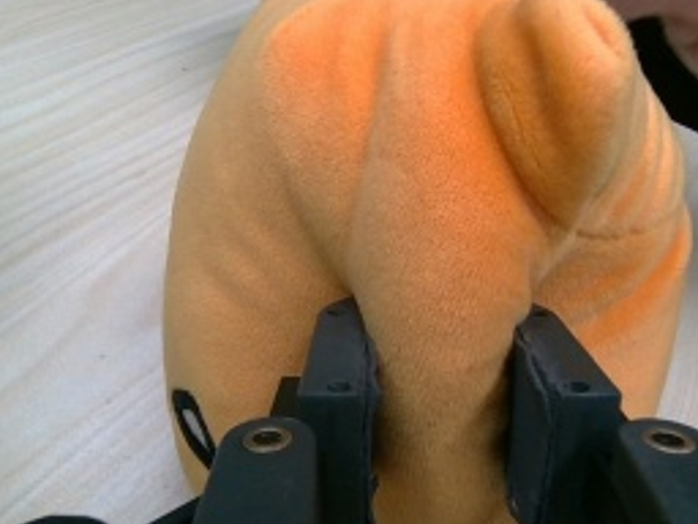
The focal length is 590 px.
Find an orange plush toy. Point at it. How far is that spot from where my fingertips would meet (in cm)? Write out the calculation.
Where the fingertips would meet: at (432, 359), depth ≈ 11.4 cm
Orange plush toy: at (432, 173), depth ≈ 8.7 cm
Ahead = object depth − fingertip depth = 8.7 − 11.4 = -2.7 cm
Right of the fingertips ≈ -0.2 cm
Down from the fingertips ≈ -2.9 cm
Distance = √(ahead² + right² + down²) = √((-2.7)² + (-0.2)² + (-2.9)²) = 4.0 cm
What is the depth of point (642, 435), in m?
0.073
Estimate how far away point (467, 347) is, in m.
0.089
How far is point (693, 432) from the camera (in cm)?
7.4
